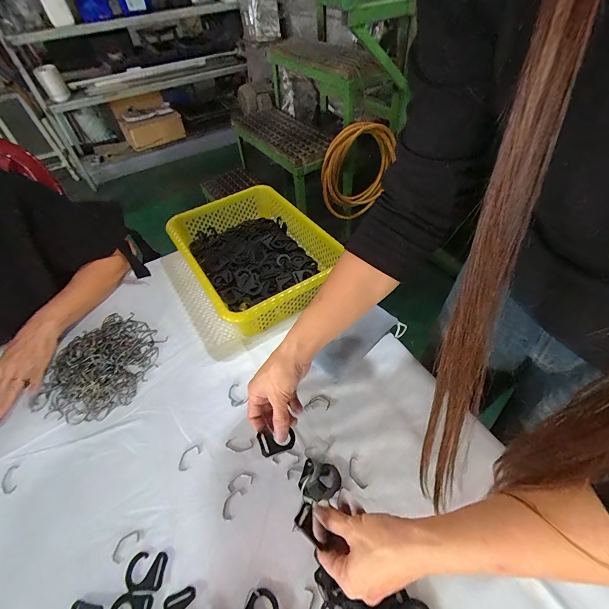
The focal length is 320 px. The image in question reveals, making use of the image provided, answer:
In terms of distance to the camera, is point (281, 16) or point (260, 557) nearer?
point (260, 557)

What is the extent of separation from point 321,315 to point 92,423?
40.2cm

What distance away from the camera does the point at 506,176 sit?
0.161m

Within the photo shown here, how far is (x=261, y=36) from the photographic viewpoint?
1.960 meters

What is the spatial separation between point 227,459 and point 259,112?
1939 mm

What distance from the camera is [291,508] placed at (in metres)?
0.395

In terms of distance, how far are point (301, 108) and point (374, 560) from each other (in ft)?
7.305

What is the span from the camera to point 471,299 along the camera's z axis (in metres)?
0.201

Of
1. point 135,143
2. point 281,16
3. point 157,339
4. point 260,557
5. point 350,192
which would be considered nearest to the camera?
point 260,557

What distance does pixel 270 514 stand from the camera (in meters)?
0.393

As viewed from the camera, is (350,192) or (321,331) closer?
(321,331)

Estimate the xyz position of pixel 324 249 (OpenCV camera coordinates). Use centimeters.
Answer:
(3.9, -11.0, 63.0)

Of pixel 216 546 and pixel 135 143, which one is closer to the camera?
pixel 216 546

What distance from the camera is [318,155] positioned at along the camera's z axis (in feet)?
4.163

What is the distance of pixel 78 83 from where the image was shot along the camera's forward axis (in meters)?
1.815

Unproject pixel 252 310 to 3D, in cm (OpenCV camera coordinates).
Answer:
(-8.3, 1.0, 50.2)

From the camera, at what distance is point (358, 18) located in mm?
983

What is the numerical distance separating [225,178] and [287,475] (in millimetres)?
1617

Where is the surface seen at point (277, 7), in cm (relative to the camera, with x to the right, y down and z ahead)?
(-16.1, -179.2, 190.8)

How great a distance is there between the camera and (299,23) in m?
1.795

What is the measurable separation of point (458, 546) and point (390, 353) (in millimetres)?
316

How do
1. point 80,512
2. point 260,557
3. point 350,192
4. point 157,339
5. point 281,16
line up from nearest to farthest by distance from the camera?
1. point 260,557
2. point 80,512
3. point 157,339
4. point 350,192
5. point 281,16

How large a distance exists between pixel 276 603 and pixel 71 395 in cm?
42.8
